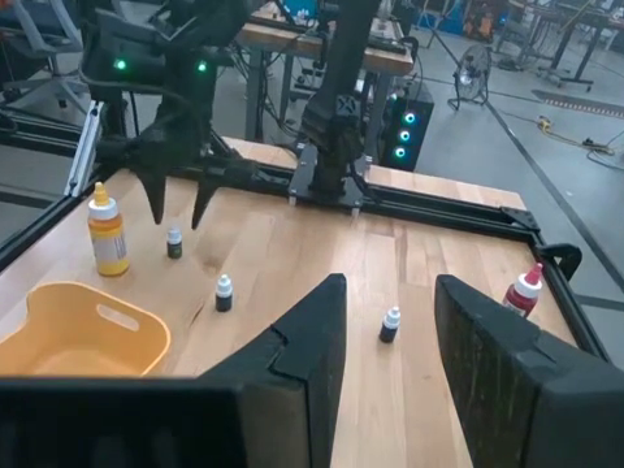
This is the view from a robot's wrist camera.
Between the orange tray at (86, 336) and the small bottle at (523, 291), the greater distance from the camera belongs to the small bottle.
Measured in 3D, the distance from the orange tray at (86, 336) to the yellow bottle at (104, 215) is 0.132 meters.
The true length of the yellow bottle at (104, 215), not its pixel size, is 0.114 meters.
